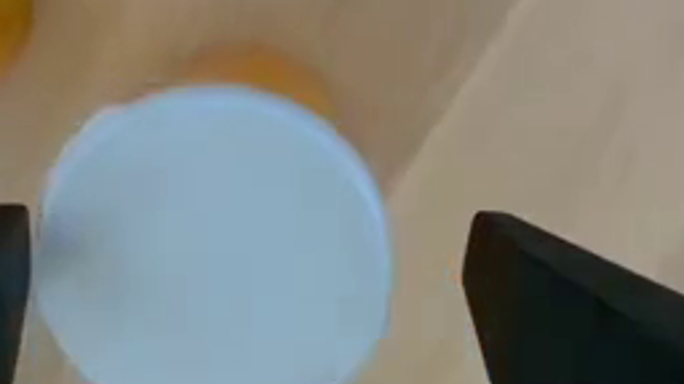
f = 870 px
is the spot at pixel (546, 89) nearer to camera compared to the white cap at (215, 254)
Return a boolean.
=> False
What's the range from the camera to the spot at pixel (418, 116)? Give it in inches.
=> It's 6.7 in away.
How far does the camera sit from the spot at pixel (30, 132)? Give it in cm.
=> Roughly 16.7 cm.
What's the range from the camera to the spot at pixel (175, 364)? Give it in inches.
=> Looks like 4.3 in.
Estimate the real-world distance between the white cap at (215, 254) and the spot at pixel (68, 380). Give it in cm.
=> That's roughly 9.0 cm.
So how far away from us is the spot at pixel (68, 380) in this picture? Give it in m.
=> 0.181 m from the camera.
